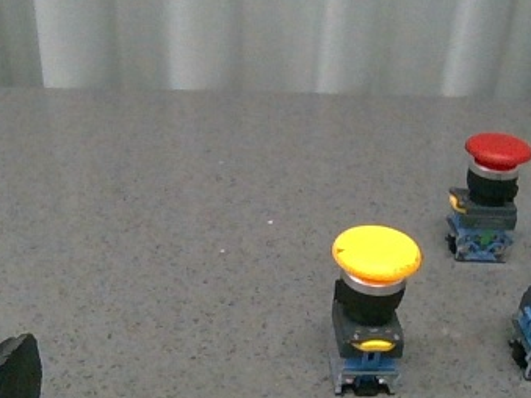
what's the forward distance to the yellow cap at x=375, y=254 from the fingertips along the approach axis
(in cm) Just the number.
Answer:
15.2
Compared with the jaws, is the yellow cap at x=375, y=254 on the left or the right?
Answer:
right
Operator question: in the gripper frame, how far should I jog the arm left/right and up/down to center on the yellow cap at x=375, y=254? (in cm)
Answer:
right by 5.5, down by 8.2
